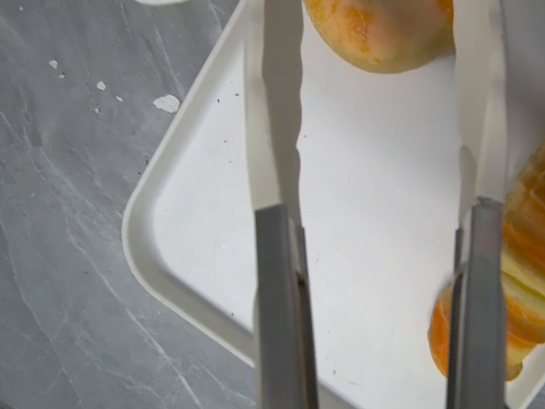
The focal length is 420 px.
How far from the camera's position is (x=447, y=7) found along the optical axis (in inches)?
6.22

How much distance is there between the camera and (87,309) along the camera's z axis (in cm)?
27.2

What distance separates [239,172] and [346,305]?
87mm

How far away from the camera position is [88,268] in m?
0.268

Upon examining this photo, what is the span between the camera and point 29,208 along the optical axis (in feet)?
0.895

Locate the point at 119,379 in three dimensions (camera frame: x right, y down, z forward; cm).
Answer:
(-8.0, 9.2, 27.3)

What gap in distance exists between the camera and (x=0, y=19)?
0.261m

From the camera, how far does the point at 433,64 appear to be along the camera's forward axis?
0.632 ft

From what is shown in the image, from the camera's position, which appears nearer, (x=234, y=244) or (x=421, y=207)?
(x=421, y=207)

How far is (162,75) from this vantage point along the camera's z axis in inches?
9.39

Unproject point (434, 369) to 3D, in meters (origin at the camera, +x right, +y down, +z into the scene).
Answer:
(0.087, 0.082, 0.215)

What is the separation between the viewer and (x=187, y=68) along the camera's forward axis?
23.4 centimetres

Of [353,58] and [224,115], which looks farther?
[224,115]

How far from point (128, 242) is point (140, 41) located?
0.318 ft

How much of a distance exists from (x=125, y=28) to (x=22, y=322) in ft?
0.543

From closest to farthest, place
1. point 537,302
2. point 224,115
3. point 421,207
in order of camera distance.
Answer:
point 537,302, point 421,207, point 224,115

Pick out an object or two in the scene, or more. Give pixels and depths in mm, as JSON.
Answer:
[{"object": "tray", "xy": [338, 182], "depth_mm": 216}]

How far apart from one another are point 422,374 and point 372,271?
0.193 ft
